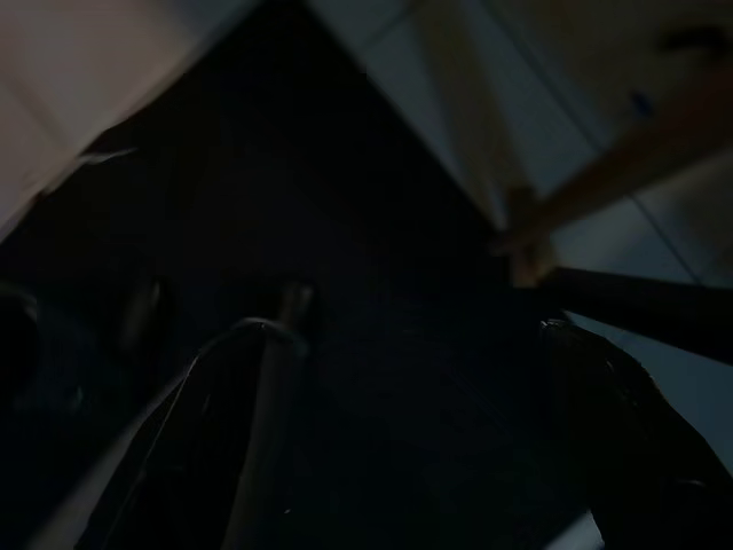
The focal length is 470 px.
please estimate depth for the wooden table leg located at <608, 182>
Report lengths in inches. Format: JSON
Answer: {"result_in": 12.5}
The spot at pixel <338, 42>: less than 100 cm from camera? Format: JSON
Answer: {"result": true}
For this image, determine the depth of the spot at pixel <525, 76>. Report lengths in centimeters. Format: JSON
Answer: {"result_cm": 64.4}
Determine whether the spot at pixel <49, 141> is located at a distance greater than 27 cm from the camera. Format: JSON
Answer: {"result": true}
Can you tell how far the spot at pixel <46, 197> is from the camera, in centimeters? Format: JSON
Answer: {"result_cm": 62.4}
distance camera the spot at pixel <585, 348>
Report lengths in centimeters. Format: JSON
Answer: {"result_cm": 9.1}
